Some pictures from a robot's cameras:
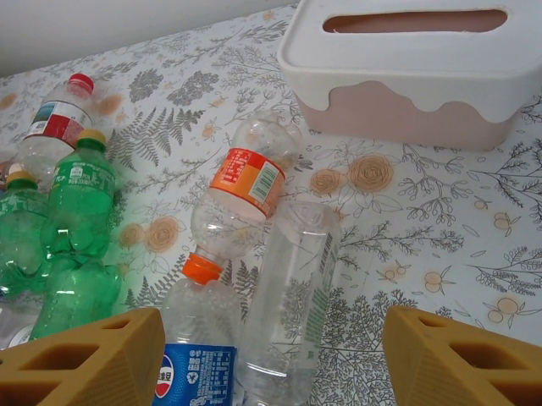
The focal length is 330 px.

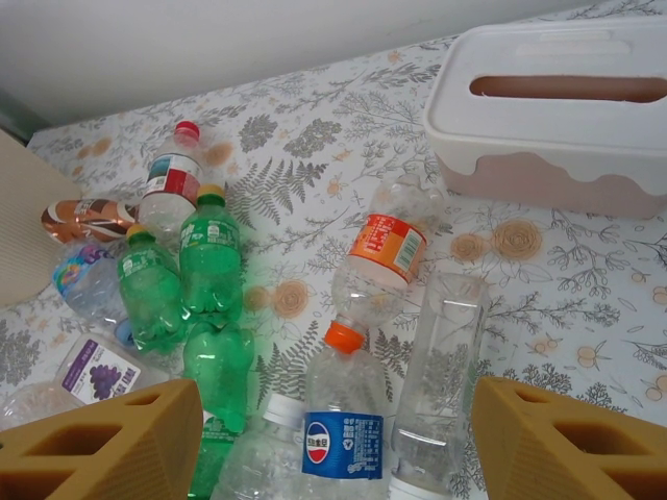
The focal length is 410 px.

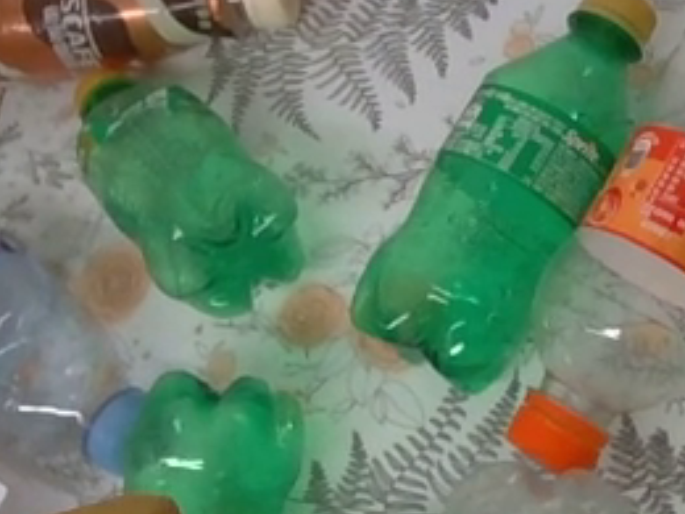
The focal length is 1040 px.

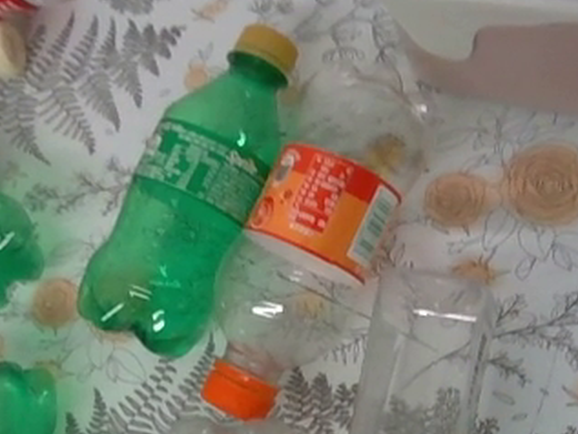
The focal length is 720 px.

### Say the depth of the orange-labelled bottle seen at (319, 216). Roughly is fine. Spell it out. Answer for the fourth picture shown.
Twenty-nine centimetres

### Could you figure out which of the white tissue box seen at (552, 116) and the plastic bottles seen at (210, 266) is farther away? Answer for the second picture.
The plastic bottles

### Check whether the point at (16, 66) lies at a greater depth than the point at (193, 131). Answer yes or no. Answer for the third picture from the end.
Yes

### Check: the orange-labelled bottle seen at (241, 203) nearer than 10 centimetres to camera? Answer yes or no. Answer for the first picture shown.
No

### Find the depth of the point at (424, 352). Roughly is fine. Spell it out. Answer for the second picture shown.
Thirty-two centimetres

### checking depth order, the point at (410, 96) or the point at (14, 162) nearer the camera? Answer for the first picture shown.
The point at (410, 96)

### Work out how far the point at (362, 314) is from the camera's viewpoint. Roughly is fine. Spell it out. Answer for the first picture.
Twenty-five centimetres

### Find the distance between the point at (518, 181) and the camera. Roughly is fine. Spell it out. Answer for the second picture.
Thirty-three centimetres

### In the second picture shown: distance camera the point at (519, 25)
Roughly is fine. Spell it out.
Thirty-four centimetres

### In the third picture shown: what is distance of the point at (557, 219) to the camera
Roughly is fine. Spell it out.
Thirty-five centimetres

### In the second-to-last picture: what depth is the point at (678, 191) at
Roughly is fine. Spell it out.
Thirty-two centimetres

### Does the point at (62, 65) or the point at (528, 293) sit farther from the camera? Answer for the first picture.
The point at (62, 65)

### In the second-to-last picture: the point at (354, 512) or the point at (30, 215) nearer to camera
The point at (354, 512)

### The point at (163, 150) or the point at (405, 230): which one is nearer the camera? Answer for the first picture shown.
The point at (405, 230)

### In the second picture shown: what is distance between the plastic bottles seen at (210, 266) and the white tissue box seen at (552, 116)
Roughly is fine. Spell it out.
Thirty-two centimetres

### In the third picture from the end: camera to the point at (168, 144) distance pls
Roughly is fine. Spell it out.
Fifty-one centimetres

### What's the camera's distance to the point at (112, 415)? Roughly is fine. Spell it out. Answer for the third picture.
Forty-two centimetres

